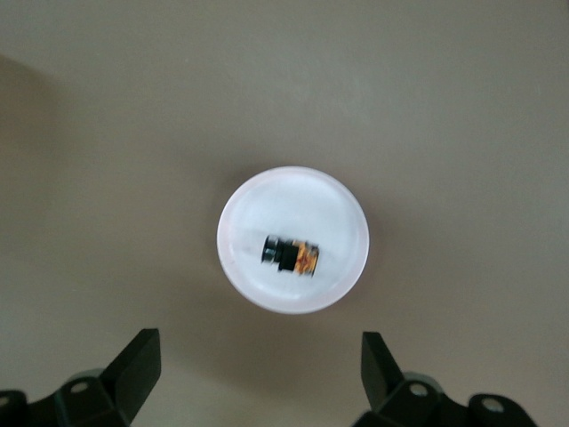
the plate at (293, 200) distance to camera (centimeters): 42.1
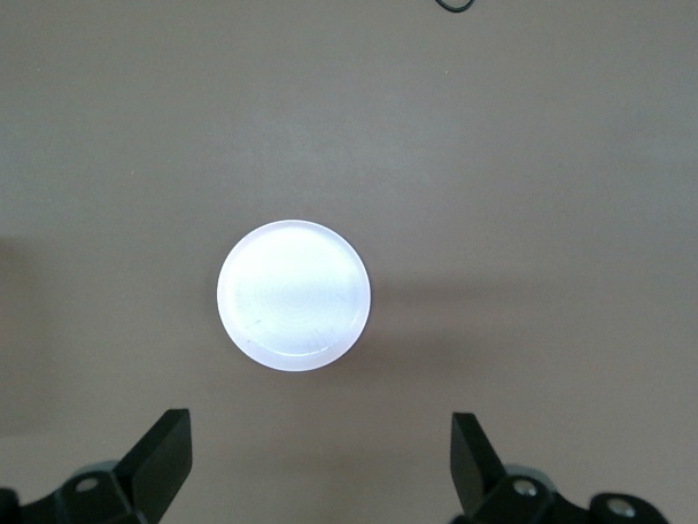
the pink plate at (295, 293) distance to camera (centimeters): 54.9
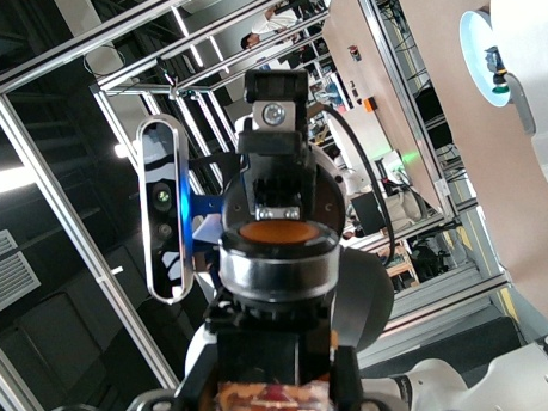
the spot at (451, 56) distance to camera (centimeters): 104.3
